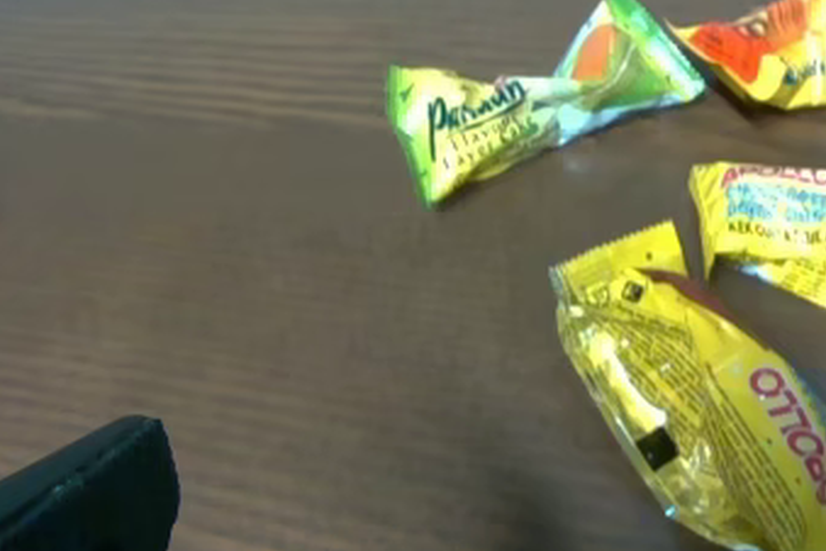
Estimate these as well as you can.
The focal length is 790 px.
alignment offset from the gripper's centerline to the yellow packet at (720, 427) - right 5 cm, then down 8 cm
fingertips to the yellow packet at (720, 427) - 13 cm
